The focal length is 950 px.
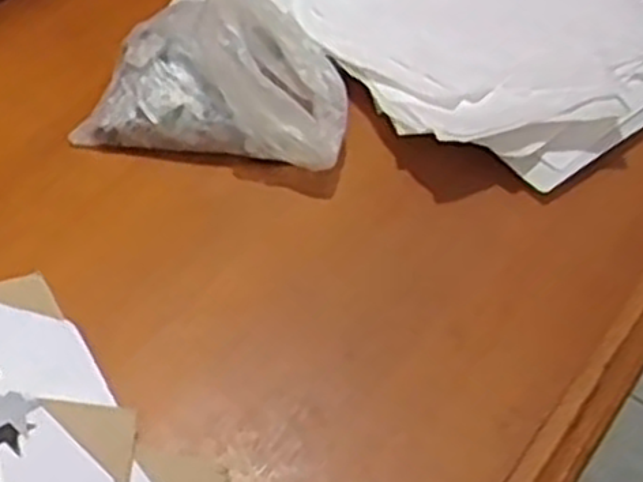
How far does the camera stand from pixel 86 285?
81.3cm

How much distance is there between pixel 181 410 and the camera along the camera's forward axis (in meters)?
0.747

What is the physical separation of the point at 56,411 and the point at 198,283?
0.176 metres

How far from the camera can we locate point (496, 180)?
91.3 cm

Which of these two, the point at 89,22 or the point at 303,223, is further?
the point at 89,22

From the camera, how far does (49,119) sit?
921mm

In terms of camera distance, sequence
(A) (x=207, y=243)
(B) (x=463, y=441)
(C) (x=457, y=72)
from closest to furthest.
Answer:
(B) (x=463, y=441) → (A) (x=207, y=243) → (C) (x=457, y=72)

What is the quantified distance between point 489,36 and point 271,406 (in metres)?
0.458

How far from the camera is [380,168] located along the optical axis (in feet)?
3.021

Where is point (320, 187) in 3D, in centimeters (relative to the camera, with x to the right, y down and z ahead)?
(-0.1, -5.1, 90.4)

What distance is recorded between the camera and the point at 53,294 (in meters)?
0.806

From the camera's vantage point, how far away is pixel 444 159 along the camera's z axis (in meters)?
0.898

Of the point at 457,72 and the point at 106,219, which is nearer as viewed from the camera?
the point at 106,219

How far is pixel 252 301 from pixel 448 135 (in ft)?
0.774

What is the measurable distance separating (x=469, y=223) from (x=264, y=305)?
21.1 cm

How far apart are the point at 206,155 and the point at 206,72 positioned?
0.082 meters

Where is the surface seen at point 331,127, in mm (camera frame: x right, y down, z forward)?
(9, -106, 891)

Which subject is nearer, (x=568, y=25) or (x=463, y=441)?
(x=463, y=441)

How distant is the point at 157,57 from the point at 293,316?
29.4 cm

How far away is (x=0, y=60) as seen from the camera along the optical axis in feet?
3.132

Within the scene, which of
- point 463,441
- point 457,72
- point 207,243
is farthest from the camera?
point 457,72

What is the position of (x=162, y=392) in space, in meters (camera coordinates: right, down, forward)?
(-0.125, 0.119, 0.752)

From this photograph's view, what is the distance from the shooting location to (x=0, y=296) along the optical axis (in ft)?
2.563
